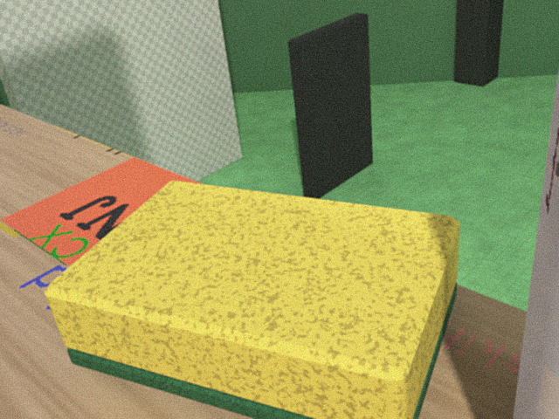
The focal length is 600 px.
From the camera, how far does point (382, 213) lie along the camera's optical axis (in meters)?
0.181

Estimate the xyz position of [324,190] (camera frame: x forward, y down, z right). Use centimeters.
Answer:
(148.8, -4.6, 11.1)

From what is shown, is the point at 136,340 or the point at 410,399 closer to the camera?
the point at 410,399

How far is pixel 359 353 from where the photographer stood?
0.434 ft

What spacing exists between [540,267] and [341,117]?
1380mm

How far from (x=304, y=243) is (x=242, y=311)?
3.2 cm

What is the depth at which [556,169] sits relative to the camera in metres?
0.088

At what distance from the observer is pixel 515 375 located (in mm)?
159

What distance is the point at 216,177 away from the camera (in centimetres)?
165.1

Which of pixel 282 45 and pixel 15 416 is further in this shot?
pixel 282 45

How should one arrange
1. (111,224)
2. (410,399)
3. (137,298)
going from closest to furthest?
(410,399)
(137,298)
(111,224)

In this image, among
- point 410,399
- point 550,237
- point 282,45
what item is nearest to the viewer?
point 550,237

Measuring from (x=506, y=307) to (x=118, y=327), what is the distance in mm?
114

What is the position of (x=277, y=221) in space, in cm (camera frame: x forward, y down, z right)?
(18.4, 0.4, -0.1)

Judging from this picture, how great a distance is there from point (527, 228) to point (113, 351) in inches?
49.45

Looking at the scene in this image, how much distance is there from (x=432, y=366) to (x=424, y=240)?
0.034m

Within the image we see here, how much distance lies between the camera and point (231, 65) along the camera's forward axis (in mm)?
2177

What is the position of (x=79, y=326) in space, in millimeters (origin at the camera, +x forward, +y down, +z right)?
(168, 32, -56)

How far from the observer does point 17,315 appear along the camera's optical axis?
0.674 feet

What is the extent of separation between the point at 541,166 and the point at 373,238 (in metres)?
1.482

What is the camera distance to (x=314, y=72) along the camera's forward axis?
1336 mm

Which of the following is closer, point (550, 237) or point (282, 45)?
point (550, 237)

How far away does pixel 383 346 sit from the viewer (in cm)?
13.3
